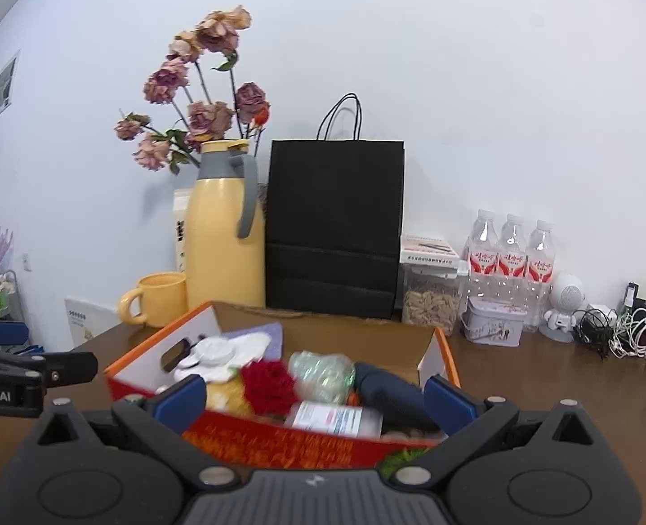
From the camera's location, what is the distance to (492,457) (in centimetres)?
5.3

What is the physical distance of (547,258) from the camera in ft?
1.782

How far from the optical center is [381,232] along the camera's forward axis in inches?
22.17

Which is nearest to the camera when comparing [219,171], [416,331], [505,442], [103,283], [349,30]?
[505,442]

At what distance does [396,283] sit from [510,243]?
0.819 ft

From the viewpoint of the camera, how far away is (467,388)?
39.5 centimetres

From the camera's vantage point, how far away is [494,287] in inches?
22.90

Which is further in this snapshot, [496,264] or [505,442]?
[496,264]

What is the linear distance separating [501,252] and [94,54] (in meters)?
1.360

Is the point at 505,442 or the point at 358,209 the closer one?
the point at 505,442

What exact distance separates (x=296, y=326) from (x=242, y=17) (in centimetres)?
47.4

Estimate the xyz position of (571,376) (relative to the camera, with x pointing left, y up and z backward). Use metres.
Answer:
(-0.403, -0.170, -0.406)

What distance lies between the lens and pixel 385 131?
25.07 inches

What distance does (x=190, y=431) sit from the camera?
24.6 centimetres

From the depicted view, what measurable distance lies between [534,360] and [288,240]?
49.4 cm

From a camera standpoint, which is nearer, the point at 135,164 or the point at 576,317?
the point at 576,317

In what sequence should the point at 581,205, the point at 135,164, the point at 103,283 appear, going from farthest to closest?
1. the point at 103,283
2. the point at 135,164
3. the point at 581,205

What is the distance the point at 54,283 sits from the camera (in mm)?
1064

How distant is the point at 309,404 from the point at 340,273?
34.2cm

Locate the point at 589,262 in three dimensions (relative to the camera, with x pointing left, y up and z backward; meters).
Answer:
(-0.577, 0.019, -0.555)

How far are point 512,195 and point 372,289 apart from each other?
1.148ft

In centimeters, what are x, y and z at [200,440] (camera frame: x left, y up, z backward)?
(10.6, -15.1, -24.5)

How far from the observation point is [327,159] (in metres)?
0.581
